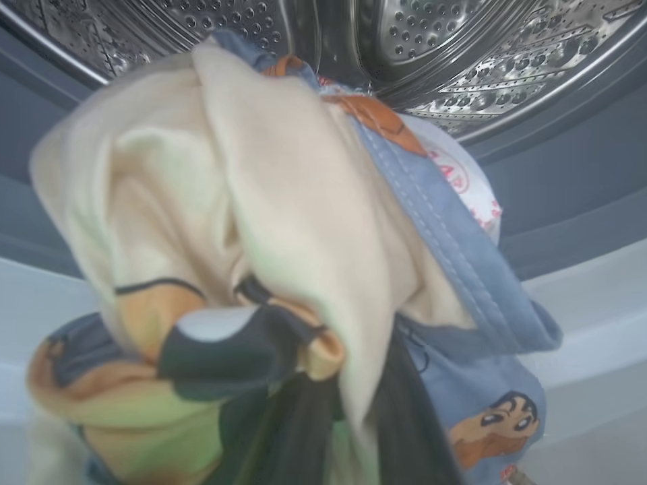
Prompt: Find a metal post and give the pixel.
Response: not in frame

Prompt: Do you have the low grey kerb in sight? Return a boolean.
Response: false

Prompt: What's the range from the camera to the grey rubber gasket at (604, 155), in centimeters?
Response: 11.2

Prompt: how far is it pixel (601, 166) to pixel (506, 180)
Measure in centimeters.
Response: 3.4

